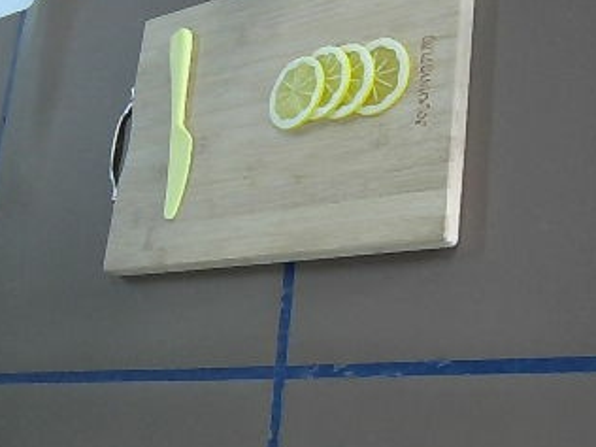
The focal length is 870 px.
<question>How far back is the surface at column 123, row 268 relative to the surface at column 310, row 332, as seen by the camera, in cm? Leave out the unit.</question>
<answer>12.0</answer>
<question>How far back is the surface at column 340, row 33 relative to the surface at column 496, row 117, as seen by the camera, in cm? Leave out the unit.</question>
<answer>9.0</answer>
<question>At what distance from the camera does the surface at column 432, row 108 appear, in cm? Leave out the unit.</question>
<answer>60.3</answer>
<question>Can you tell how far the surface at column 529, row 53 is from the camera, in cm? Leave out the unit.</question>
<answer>58.7</answer>
